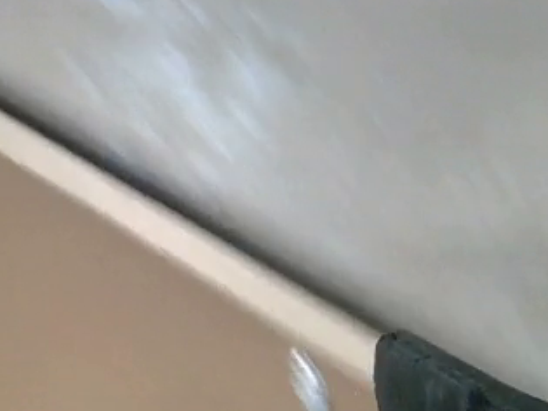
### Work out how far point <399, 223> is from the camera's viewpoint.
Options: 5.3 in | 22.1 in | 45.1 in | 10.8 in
10.8 in

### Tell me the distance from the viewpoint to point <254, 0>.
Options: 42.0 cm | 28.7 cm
28.7 cm

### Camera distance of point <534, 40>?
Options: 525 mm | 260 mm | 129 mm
260 mm

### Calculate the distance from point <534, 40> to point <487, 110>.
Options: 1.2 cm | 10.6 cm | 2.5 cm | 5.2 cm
2.5 cm

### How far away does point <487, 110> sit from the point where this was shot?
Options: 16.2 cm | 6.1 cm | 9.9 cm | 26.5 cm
26.5 cm

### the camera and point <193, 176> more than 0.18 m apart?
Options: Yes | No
Yes

